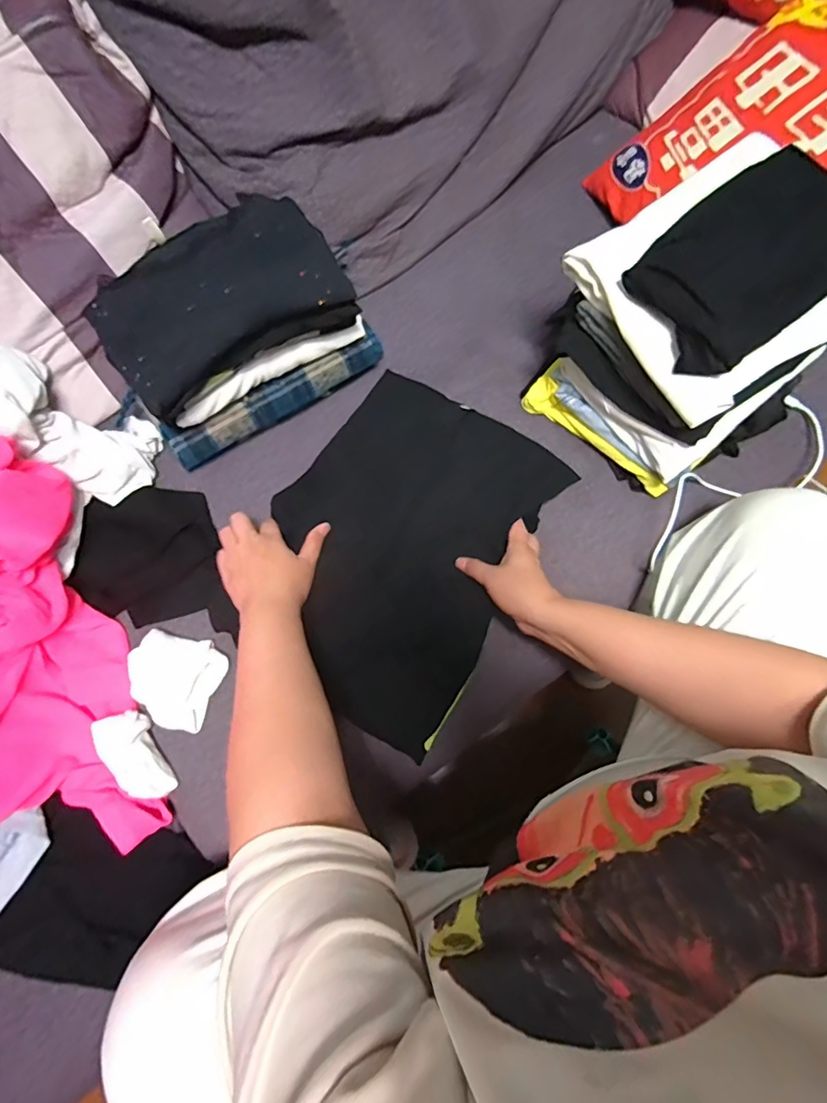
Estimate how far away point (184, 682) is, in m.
0.550
